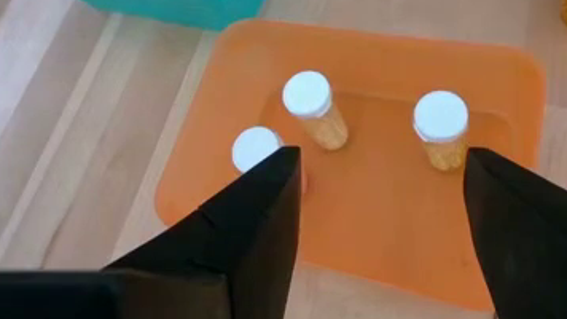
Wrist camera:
### Would the round white cap at <441, 109> survive a crop that discards the left half of the image?
yes

### If every pixel's x were replaced by width minus x, which side would the orange bin at <384, 219> land on, left or right?
left

### If the image were flipped top to bottom before planning, on which side, right or left, would the orange bin at <384, 219> appear?
right

